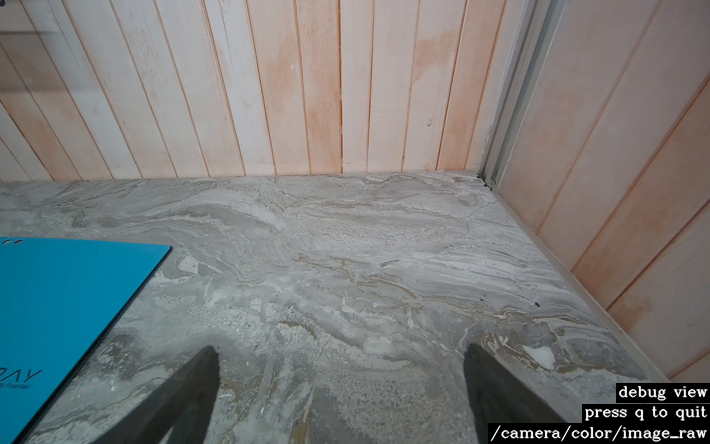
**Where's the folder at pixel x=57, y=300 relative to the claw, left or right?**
left

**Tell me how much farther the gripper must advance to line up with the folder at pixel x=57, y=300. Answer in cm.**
13.5

